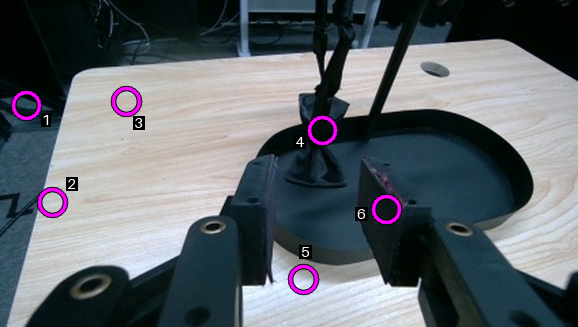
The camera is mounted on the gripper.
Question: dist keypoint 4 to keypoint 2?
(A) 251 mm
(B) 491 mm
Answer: A

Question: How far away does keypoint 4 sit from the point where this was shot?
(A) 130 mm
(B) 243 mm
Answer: B

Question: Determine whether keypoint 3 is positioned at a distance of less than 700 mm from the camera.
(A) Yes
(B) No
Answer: A

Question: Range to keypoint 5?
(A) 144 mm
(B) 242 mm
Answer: B

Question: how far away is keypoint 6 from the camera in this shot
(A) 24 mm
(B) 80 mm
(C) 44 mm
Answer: B

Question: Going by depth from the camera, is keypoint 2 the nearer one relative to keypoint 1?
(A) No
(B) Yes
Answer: B

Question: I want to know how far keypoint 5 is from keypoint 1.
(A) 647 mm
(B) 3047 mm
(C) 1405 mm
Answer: C

